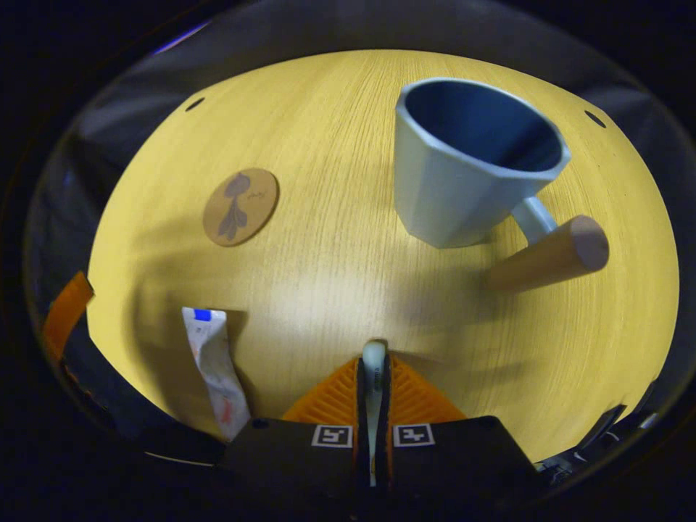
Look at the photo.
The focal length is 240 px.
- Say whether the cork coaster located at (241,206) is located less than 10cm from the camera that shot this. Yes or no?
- no
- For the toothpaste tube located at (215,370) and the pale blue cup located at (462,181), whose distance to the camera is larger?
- the toothpaste tube
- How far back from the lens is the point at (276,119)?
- 22.4cm
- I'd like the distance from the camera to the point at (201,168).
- 22.7cm
